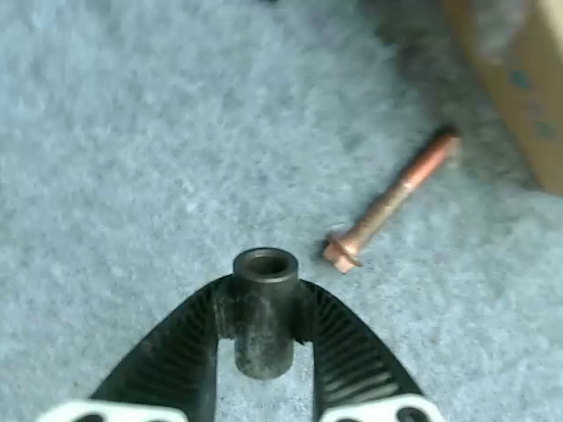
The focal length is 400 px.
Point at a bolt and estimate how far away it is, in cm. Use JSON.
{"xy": [343, 250], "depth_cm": 16.6}
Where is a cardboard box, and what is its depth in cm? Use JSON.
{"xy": [524, 85], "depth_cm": 14.1}
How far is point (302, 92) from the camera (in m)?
0.162
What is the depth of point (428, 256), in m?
0.185
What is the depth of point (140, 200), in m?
0.170
